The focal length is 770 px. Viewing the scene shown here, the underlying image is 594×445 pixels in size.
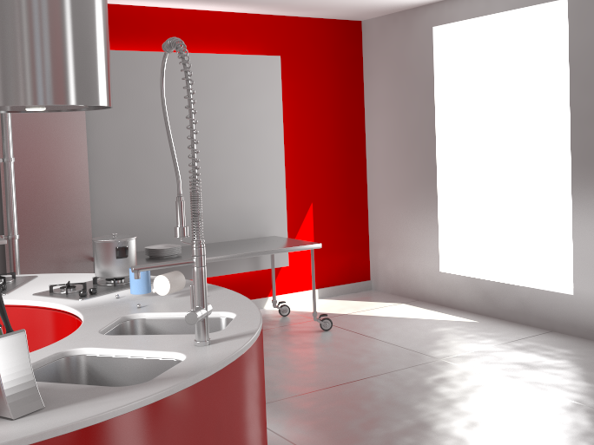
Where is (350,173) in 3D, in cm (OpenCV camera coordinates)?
(51, -47, 732)

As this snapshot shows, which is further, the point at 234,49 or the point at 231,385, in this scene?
the point at 234,49

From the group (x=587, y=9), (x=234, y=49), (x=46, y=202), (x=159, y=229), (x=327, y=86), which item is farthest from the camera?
(x=327, y=86)

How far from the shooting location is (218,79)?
620 centimetres

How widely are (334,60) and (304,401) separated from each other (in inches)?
147

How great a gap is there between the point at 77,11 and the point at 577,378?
3.44 m

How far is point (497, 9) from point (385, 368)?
2.88 meters

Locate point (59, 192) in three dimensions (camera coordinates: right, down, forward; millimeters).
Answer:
(-1688, -219, 5533)

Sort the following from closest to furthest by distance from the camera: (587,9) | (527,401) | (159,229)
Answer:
1. (527,401)
2. (587,9)
3. (159,229)

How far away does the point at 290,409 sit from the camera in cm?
429

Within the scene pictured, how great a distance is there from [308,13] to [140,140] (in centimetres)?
198

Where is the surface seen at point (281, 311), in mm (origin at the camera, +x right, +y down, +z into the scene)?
(-126, 748, 6526)

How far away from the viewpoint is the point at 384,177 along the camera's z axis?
7199mm

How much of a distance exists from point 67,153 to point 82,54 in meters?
2.53

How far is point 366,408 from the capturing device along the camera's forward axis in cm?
426

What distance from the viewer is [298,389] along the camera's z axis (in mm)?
4622

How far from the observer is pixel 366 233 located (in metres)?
7.47

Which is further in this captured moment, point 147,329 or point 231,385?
point 147,329

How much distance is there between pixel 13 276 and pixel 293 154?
3.70 m

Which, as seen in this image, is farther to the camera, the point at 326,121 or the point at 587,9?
the point at 326,121

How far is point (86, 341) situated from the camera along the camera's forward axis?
242 centimetres

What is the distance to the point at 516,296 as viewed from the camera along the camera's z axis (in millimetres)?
5939

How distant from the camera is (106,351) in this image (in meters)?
2.32
